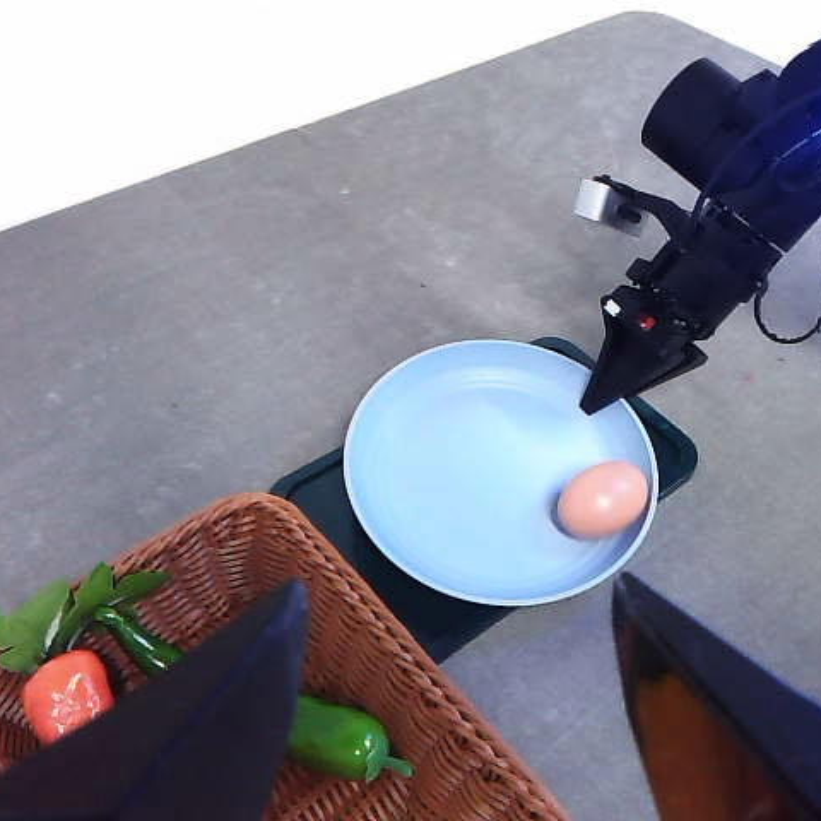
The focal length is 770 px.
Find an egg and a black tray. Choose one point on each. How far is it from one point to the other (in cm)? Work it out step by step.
Egg: pixel (606, 496), depth ≈ 49.2 cm
Black tray: pixel (442, 623), depth ≈ 46.5 cm
Offset in the image plane ≈ 12.6 cm
Depth offset = 49.2 - 46.5 = 2.7 cm
Distance = √(offset in the image plane² + depth offset²) = √(12.6² + 2.7²) = 12.9 cm
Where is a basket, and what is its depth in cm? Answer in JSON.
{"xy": [248, 543], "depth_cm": 45.1}
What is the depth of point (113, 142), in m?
0.74
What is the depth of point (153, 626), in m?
0.43
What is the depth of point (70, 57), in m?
0.67
